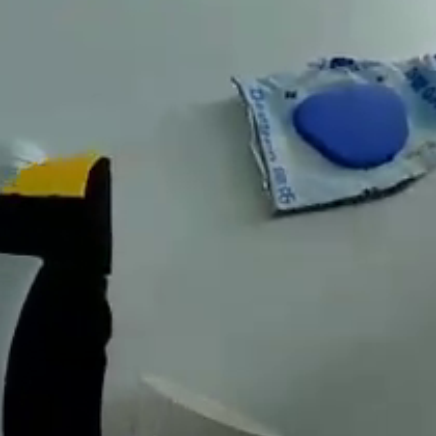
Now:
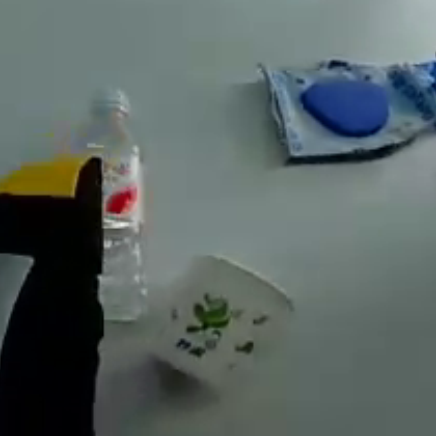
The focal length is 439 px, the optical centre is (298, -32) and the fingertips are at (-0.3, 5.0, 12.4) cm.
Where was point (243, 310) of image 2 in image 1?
out of view
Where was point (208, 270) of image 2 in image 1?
[157, 406]
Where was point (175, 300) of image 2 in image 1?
[121, 431]
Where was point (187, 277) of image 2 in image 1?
[133, 403]
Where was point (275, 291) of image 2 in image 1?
[246, 434]
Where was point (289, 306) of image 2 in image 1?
out of view
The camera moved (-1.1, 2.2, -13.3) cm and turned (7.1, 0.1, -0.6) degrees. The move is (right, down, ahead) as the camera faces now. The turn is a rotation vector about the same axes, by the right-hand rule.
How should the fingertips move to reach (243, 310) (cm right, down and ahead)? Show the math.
In image 1: out of view, so can't triangulate
Estimated depth ~ 20.1 cm
Right of the camera ~ -3.2 cm
Down from the camera ~ 20.4 cm
Offset = (right, down, depth) - fingertips = (-3.2, 20.4, 20.1) - (-0.3, 5.0, 12.4) = (-2.9, 15.4, 7.7) cm
Between the fingers? no
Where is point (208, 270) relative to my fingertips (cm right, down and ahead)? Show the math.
In image 1: (157, 406)
Lens distortion: too large to triangulate
Estimated depth ~ 21.9 cm
Right of the camera ~ -5.5 cm
Down from the camera ~ 18.6 cm
Offset = (right, down, depth) - fingertips = (-5.5, 18.6, 21.9) - (-0.3, 5.0, 12.4) = (-5.2, 13.6, 9.5) cm
Between the fingers? no
